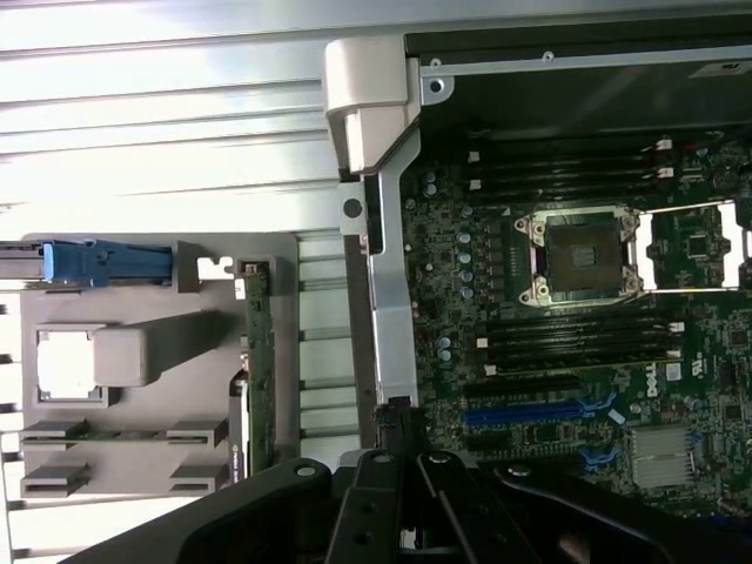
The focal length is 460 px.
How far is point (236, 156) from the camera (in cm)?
36.7
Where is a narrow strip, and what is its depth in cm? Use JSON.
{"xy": [256, 366], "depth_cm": 29.8}
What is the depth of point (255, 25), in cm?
36.2
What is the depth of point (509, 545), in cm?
7.4
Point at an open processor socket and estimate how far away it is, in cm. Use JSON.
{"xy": [582, 252], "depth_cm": 35.1}
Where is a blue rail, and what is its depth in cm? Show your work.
Pixel: (95, 262)
Endpoints: (106, 241), (106, 286)
Size in the image = 286 - 241 = 45 px
Physical size ≈ 2.4 cm
Distance = focal length · physical size / size in the image = 460 · 2.4 / 45 = 24.5 cm
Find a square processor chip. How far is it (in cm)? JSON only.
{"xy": [65, 358], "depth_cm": 34.7}
